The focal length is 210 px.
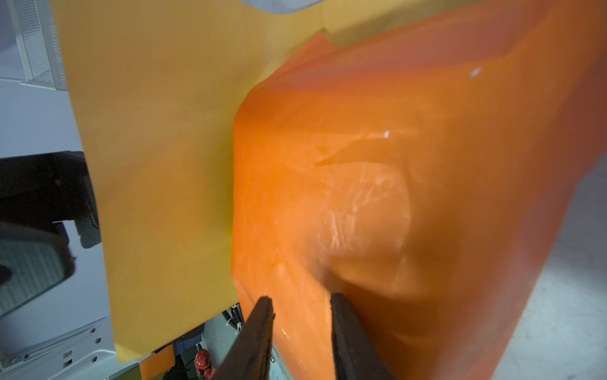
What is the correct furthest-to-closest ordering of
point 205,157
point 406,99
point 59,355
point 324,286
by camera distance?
point 59,355 → point 205,157 → point 324,286 → point 406,99

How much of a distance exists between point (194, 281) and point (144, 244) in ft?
0.153

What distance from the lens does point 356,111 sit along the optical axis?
78mm

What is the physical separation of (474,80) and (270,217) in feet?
0.337

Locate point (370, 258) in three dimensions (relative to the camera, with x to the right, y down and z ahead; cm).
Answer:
(2.7, 2.6, 8.1)

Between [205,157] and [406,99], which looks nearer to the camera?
[406,99]

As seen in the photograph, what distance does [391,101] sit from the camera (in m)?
0.070

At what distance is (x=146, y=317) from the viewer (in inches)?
5.92

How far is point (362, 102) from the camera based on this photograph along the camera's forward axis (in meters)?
0.077

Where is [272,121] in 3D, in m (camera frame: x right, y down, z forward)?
(-0.014, -0.031, 0.113)

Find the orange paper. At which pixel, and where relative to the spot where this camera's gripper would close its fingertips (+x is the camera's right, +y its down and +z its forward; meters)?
(394, 165), offset (0.031, -0.057, -0.025)

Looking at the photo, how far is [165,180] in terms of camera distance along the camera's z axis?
0.447 ft

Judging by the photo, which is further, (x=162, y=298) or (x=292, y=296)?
(x=162, y=298)

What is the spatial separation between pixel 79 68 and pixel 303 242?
136mm

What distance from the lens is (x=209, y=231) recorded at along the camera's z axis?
0.529ft

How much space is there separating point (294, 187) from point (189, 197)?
85mm

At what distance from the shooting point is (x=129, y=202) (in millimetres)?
128

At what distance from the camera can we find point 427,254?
66mm
